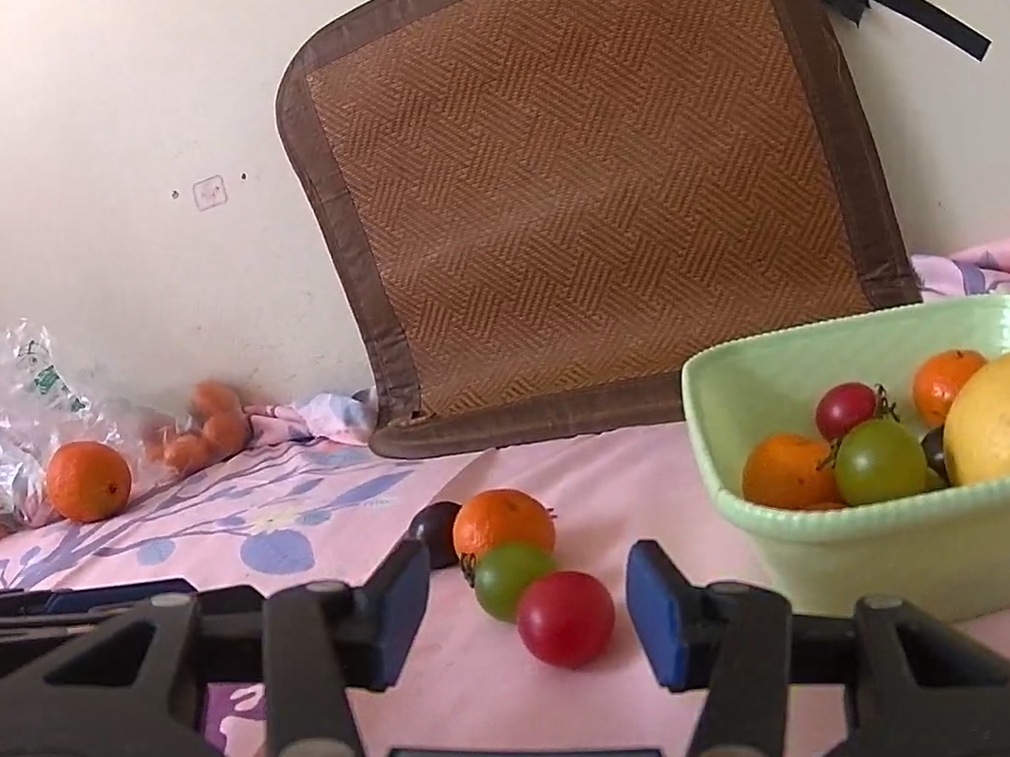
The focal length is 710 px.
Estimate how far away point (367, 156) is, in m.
0.480
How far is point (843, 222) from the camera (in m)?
0.406
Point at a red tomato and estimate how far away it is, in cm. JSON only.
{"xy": [564, 617], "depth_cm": 19.8}
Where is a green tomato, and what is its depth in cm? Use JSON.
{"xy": [511, 566], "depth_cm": 22.8}
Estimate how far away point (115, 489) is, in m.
0.456
